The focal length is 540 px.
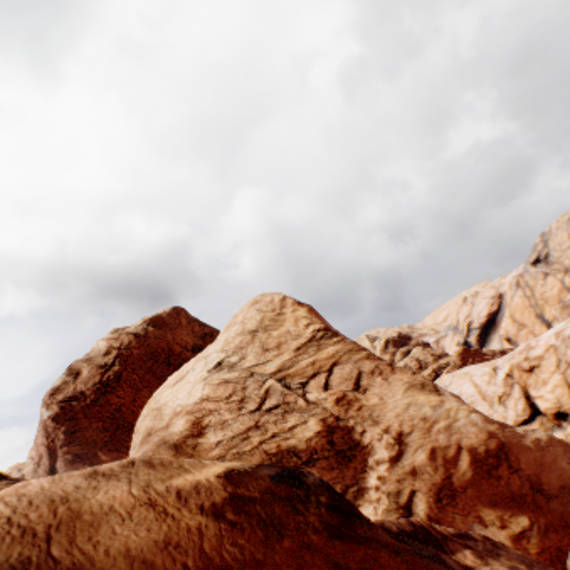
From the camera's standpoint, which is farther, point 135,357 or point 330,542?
point 135,357

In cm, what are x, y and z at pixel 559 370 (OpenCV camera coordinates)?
(2365, 819, 5089)

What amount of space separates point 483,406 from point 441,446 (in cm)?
4233

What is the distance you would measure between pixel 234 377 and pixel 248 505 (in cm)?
3127

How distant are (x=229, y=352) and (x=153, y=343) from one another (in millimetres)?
21171

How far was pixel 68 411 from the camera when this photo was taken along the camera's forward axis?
165 feet

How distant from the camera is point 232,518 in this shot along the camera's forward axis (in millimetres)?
4931

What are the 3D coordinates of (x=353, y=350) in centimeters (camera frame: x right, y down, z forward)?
(462, 495, 3876)

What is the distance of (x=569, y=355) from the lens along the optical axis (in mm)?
50350

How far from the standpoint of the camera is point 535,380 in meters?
53.8

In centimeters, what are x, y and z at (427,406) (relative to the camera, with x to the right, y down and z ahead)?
(823, 743, 3256)

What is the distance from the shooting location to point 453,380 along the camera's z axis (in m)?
75.9

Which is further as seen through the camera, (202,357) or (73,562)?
(202,357)

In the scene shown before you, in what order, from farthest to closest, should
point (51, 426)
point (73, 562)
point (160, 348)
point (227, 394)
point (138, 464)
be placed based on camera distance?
point (160, 348), point (51, 426), point (227, 394), point (138, 464), point (73, 562)

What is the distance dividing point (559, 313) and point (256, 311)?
39259 millimetres

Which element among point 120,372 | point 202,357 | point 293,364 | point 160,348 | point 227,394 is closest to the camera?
point 227,394

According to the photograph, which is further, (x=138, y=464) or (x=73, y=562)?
(x=138, y=464)

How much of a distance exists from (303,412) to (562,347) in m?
29.6

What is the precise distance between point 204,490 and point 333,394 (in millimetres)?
29868

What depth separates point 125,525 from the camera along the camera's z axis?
15.3 feet

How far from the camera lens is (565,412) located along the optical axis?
49645 millimetres

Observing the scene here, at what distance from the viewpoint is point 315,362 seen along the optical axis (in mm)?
37605

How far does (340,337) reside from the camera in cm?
4039
